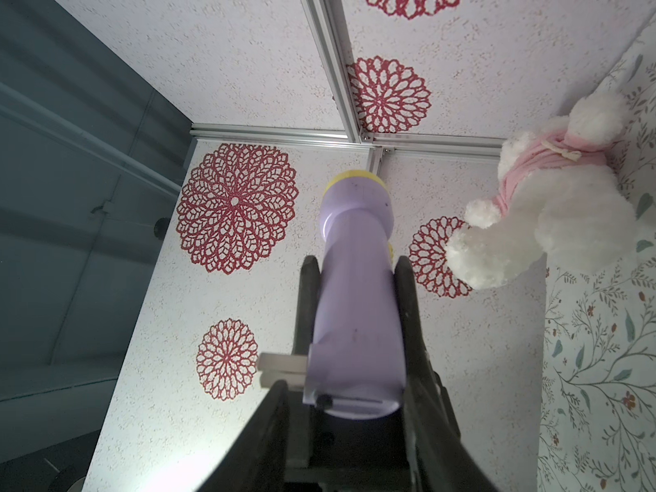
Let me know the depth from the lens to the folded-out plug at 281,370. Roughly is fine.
99 millimeters.
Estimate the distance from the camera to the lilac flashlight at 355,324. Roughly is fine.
93 millimeters.
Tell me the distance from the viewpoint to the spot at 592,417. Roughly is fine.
304 millimeters.
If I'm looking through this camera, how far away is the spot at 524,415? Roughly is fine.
487 millimeters.
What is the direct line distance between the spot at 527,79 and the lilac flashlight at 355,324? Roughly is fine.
553 millimeters.
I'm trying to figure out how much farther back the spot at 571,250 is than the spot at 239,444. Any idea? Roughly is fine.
162 millimeters.
